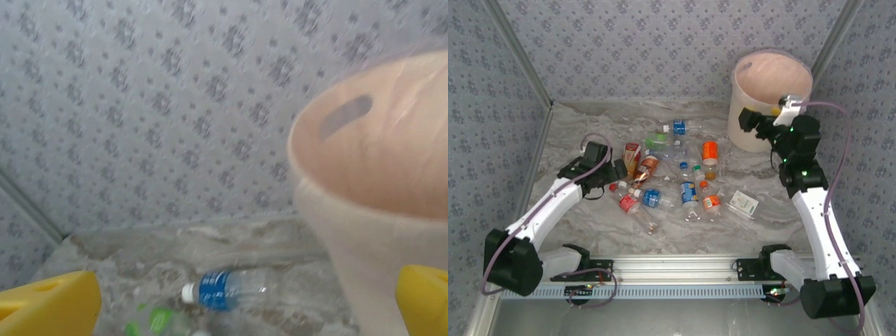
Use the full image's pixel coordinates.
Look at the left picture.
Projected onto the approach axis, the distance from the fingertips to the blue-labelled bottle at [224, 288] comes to 28 cm.
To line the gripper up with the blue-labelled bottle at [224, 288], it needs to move 3 cm to the left.
